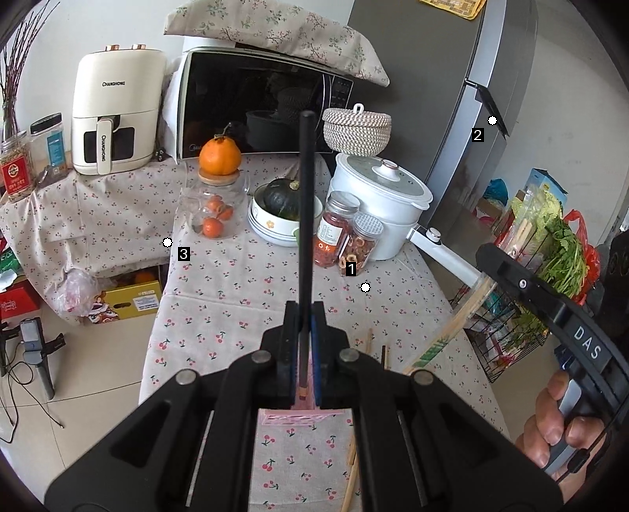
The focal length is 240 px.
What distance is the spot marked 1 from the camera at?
47.3 cm
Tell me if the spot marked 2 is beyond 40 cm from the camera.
Yes
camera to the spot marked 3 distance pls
57.3 cm
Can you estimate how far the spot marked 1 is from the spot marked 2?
74.4 cm
